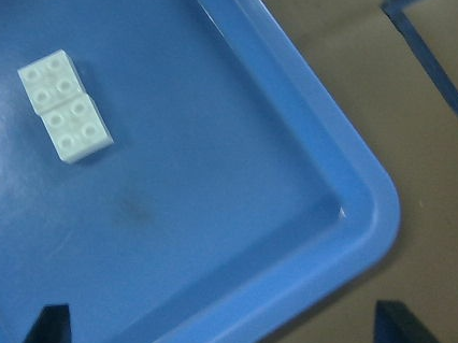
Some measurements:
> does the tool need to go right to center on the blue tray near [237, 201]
yes
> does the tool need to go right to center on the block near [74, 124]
no
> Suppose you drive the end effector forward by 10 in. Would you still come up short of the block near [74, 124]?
no
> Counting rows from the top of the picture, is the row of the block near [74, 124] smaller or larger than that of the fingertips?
smaller
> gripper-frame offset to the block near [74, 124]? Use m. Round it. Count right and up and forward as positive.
(-0.08, 0.05, 0.15)
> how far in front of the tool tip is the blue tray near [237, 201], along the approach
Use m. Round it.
0.15
